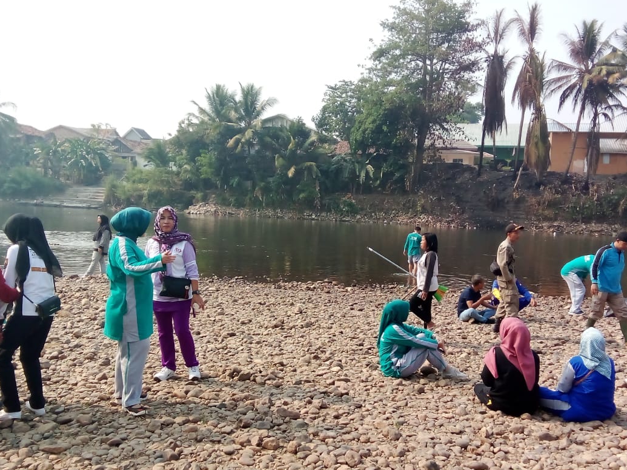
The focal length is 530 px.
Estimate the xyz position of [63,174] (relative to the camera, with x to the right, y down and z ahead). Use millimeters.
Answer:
(-26687, -6499, 57066)

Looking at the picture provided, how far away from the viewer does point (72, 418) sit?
4.72 metres

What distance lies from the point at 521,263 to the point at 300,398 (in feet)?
60.1

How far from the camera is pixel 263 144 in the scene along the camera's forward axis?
46597mm

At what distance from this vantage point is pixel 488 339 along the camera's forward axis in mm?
8503

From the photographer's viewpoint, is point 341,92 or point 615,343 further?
point 341,92

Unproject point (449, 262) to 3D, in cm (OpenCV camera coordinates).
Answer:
(545, 111, 2129)

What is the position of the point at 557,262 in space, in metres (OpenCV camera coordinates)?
(10.16, 1.15, 22.11)

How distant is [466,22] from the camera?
131 ft

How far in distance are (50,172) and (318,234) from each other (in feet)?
129

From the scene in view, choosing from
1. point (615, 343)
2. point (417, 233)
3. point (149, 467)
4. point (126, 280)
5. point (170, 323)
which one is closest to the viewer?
point (149, 467)

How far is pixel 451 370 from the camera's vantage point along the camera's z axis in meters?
6.18

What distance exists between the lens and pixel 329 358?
7.08 meters

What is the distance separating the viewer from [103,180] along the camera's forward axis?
5625 centimetres

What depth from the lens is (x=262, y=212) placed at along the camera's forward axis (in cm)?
4419

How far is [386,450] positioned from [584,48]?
39704mm

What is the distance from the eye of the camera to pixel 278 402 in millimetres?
5300

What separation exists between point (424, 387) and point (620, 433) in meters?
1.92

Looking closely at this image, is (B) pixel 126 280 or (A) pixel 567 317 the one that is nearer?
(B) pixel 126 280

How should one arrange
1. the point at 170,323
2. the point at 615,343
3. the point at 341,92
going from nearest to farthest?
1. the point at 170,323
2. the point at 615,343
3. the point at 341,92

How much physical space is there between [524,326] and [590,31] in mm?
38448

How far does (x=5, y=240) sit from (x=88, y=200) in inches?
1151

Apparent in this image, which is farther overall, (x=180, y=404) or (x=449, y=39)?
(x=449, y=39)
